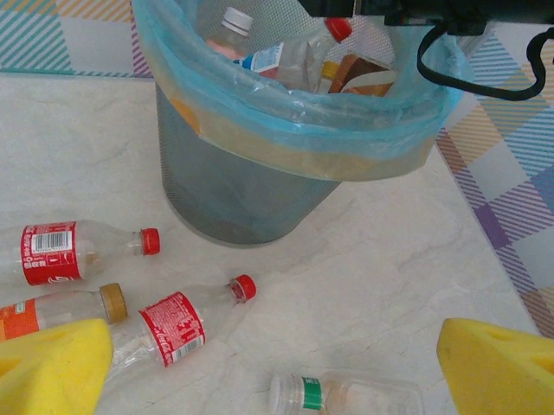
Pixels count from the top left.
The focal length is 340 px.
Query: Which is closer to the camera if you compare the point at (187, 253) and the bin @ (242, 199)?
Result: the bin @ (242, 199)
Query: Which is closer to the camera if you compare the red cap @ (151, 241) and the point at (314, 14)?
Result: the point at (314, 14)
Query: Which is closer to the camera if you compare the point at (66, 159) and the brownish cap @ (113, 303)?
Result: the brownish cap @ (113, 303)
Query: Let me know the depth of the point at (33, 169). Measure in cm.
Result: 41.7 cm
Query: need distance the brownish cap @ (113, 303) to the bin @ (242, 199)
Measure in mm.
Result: 166 mm
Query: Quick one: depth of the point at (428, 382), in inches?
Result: 17.4 in
